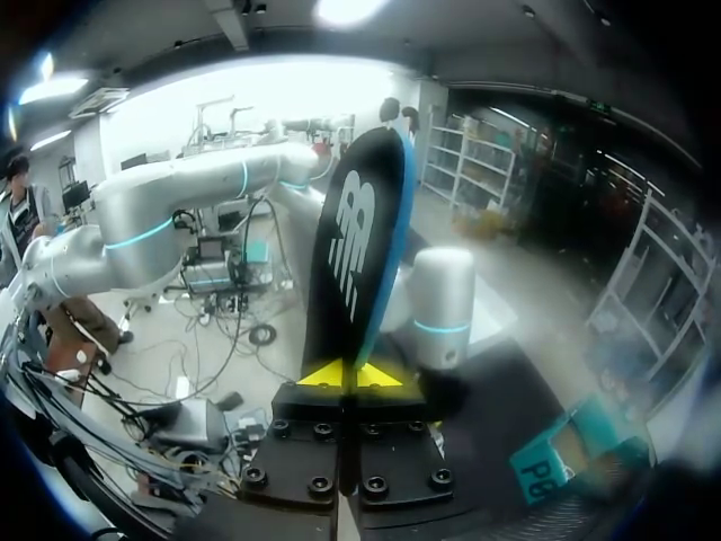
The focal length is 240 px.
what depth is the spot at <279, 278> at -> 80.6 in
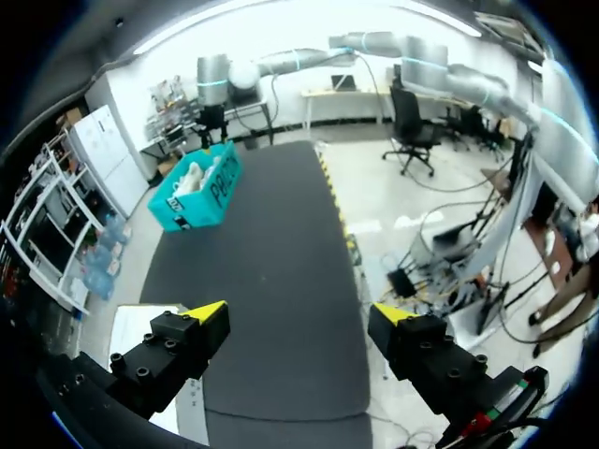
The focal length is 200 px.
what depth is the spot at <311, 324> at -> 16.2 in
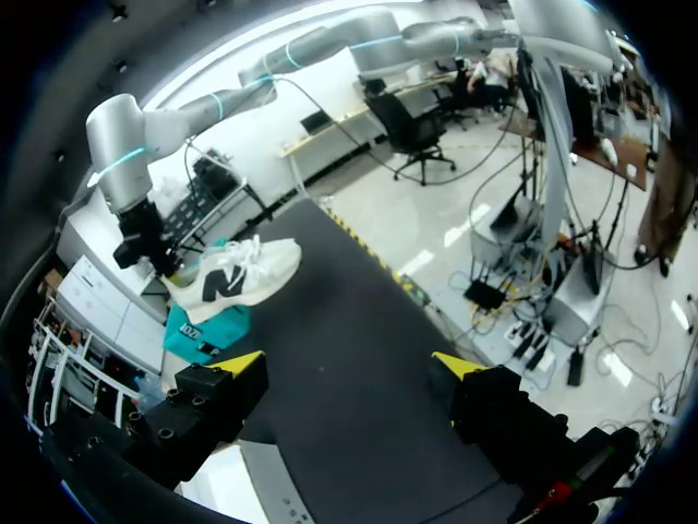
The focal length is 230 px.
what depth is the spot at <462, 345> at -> 37.9 in
